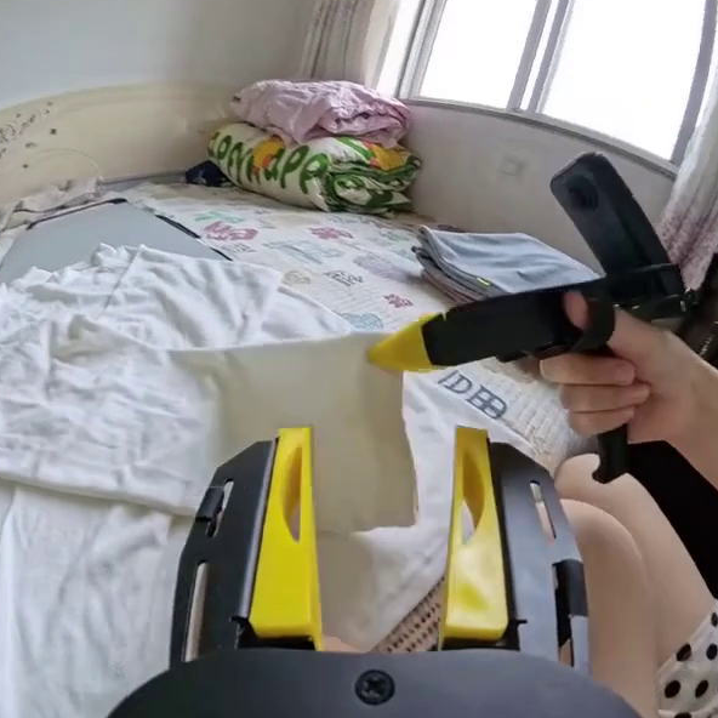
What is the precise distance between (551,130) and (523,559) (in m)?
1.69

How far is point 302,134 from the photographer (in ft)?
4.44

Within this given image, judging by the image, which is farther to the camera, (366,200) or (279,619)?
(366,200)

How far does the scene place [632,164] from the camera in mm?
947

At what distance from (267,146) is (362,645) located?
187.8cm

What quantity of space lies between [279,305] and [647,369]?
448 mm

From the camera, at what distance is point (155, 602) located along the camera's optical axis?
0.16 m

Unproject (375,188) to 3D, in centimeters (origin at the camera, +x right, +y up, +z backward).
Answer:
(6.6, 82.2, -155.7)

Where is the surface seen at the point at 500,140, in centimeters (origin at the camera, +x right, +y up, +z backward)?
(61.3, 103.3, -133.5)

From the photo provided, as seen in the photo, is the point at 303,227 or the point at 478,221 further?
the point at 478,221

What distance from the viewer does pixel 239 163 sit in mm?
1638

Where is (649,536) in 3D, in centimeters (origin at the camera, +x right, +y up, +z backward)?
(27.2, -15.4, -21.4)

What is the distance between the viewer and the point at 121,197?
1.42 metres

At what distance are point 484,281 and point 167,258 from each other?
2.006 feet

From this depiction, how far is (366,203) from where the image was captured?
157.3 cm

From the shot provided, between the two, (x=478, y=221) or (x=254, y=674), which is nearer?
(x=254, y=674)

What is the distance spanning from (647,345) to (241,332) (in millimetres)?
410

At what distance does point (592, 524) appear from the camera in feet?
0.71

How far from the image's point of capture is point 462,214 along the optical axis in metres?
1.59

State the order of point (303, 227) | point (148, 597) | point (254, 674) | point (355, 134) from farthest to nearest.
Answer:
point (355, 134) > point (303, 227) > point (148, 597) > point (254, 674)

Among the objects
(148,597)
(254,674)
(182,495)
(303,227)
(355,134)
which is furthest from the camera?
(355,134)

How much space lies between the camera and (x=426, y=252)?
794mm

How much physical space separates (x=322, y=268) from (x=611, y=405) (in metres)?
0.67
